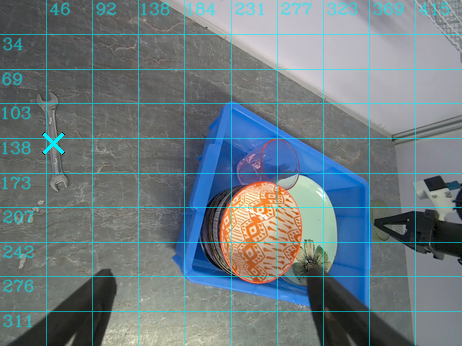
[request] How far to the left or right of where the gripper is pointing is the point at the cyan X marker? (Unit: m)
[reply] left by 0.217
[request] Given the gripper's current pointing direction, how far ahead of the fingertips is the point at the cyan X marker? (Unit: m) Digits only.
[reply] 0.209
